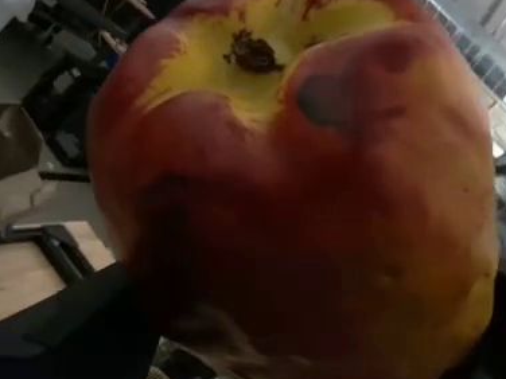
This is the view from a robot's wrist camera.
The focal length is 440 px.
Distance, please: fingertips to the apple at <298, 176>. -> 5.2cm from the fingertips.
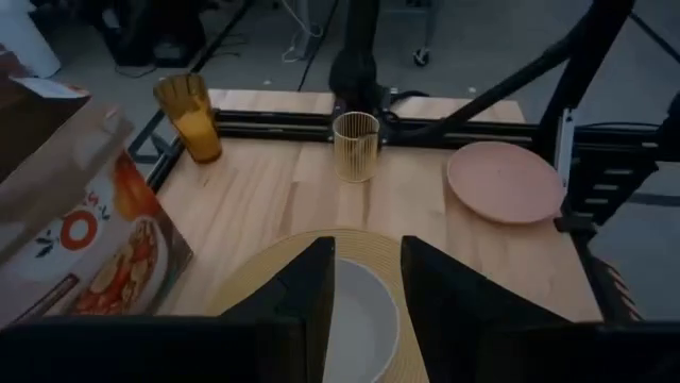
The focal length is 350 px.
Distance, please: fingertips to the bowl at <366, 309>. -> 37.6cm from the fingertips.
